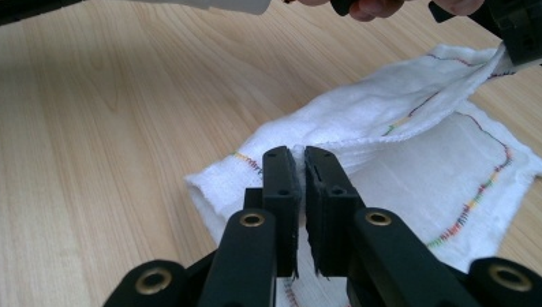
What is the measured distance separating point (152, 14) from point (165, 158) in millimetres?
177

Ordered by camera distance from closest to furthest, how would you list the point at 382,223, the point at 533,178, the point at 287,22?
the point at 382,223
the point at 533,178
the point at 287,22

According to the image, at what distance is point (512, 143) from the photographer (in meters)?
0.26

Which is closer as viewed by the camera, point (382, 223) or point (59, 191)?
point (382, 223)

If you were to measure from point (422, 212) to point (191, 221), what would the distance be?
6.17 inches

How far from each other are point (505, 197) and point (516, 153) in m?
0.05

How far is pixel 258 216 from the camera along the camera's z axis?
0.226 ft

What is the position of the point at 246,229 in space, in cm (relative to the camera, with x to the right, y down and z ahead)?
(-0.5, 1.7, 6.5)

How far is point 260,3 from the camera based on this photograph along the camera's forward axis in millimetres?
190

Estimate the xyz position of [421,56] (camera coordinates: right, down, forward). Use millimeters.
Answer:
(153, -99, 300)

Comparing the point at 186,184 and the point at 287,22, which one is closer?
the point at 186,184

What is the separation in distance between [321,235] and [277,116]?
0.555ft

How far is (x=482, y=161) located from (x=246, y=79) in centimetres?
20.8

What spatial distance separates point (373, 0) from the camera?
190mm

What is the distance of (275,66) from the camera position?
0.906 feet

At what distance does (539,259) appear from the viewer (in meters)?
0.20

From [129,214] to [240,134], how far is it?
0.09 m

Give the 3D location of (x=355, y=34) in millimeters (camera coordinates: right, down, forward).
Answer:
(97, -136, 336)

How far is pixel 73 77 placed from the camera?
0.743ft

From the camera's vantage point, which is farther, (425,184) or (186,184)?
(425,184)

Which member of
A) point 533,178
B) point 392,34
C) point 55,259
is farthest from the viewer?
point 392,34

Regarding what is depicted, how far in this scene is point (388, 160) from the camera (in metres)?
0.23

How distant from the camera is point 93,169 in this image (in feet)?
0.61
